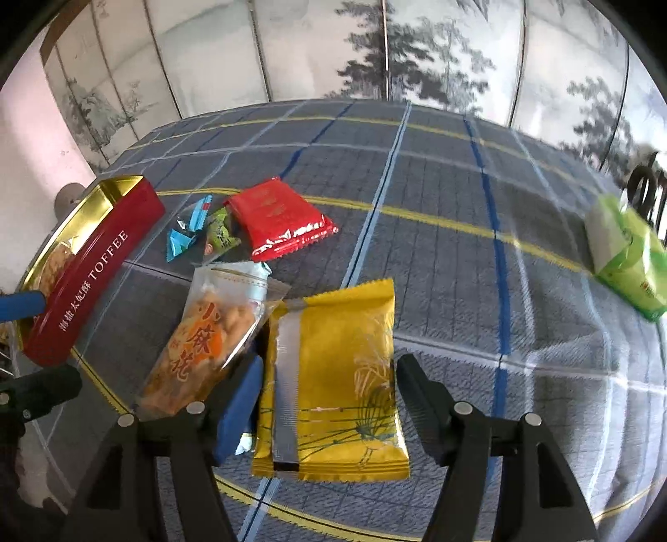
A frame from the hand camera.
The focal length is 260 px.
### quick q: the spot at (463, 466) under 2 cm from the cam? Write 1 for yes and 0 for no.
0

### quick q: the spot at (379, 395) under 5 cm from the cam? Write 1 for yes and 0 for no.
0

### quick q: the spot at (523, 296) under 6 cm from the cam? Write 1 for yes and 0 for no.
0

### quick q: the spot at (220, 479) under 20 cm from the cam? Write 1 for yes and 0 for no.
1

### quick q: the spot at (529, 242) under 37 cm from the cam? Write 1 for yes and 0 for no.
1

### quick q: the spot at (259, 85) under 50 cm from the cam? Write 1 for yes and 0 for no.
0

